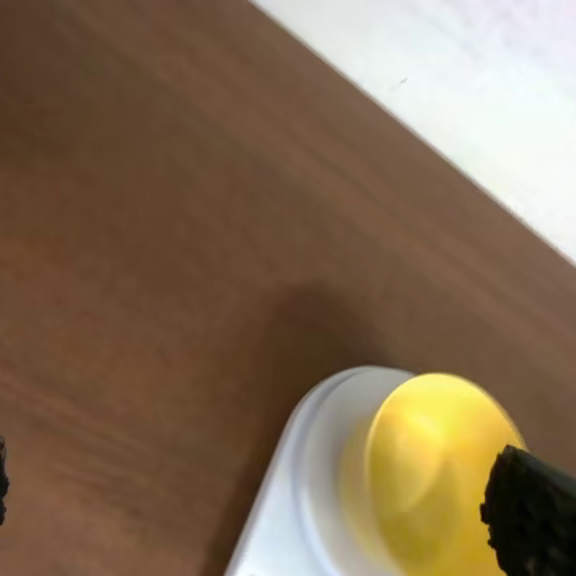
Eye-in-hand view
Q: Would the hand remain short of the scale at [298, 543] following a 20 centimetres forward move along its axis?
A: no
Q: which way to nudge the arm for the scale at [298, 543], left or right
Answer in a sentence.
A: It's right for the scale at [298, 543].
